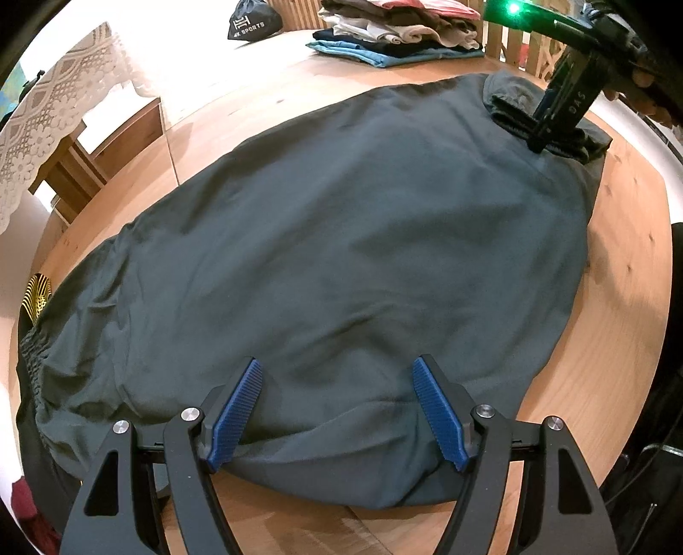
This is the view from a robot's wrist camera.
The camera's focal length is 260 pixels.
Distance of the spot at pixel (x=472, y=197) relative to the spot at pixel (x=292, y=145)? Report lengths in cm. 15.5 cm
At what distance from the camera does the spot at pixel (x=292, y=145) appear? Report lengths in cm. 20.3 cm
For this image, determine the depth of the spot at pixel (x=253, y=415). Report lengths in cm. 11.2 cm
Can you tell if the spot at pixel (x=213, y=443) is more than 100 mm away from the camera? no
